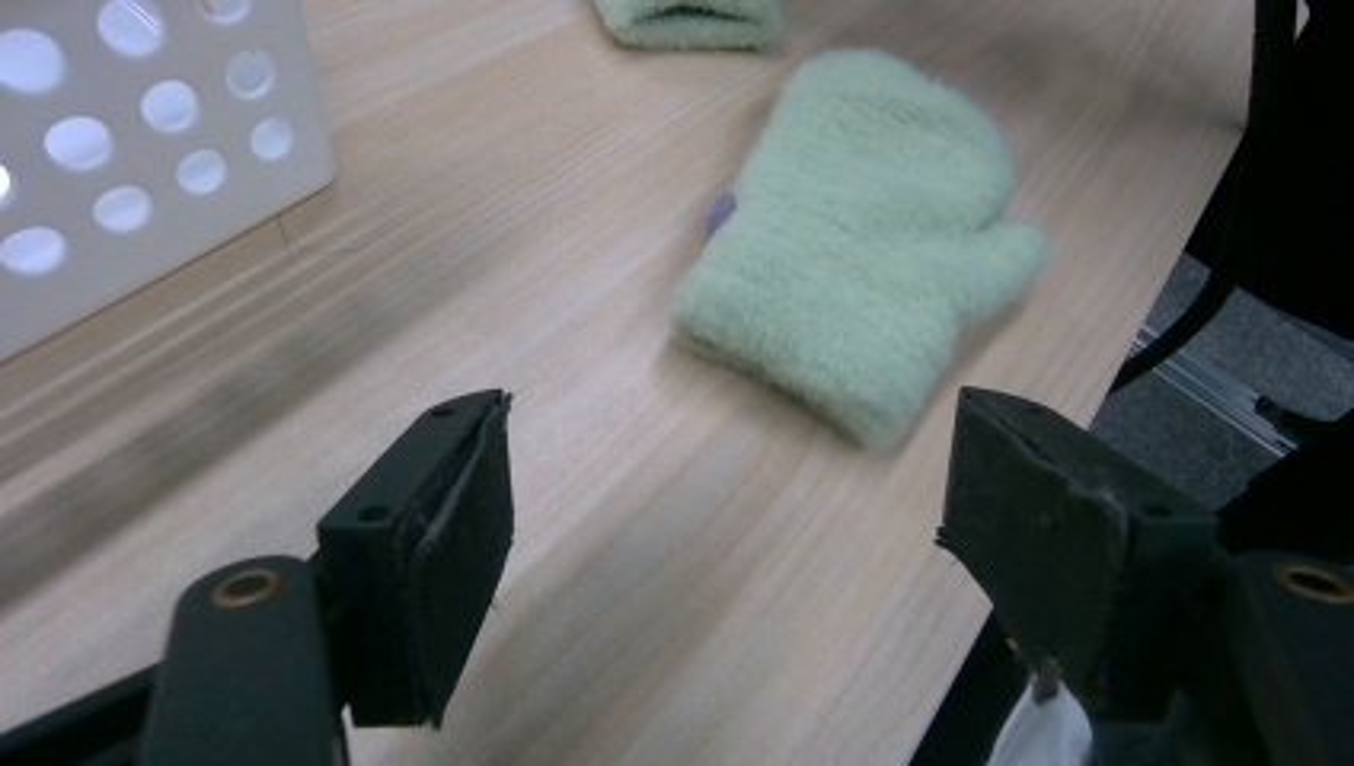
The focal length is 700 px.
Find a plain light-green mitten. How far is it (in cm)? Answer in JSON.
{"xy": [863, 240], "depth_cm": 16.0}
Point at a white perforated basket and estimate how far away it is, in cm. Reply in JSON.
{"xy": [142, 145], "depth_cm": 11.9}
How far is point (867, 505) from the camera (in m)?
0.151
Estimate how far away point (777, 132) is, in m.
0.181
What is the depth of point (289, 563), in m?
0.066
